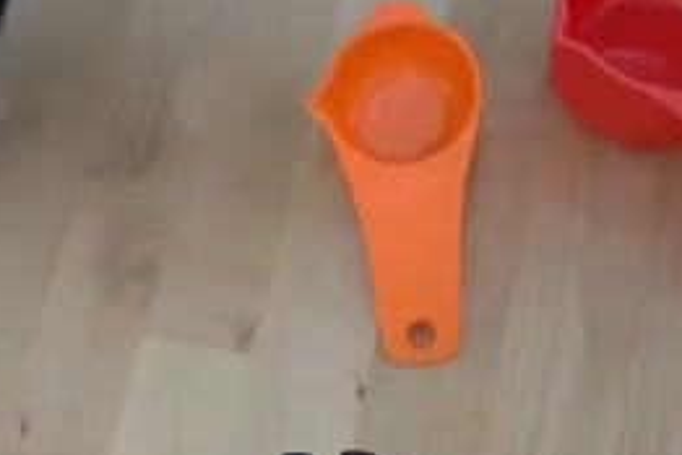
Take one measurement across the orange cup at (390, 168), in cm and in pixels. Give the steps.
Real span ≈ 12.7 cm
Opposite edges: (378, 324), (403, 3)
Span in pixels = √((403 - 378)² + (324 - 3)²) = 322 px
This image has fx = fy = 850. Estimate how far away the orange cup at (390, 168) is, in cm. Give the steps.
Distance = focal length · real span / span in pixels = 850 · 12.7 / 322 = 33.5 cm
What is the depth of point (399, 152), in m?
0.349
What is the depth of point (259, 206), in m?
0.359
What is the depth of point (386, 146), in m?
0.350
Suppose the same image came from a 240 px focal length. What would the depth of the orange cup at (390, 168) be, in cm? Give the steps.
Distance = focal length · real span / span in pixels = 240 · 12.7 / 322 = 9.5 cm
